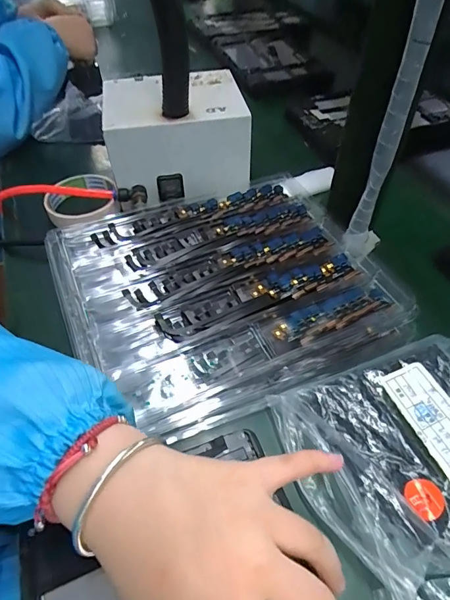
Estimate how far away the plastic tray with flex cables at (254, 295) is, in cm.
36.4
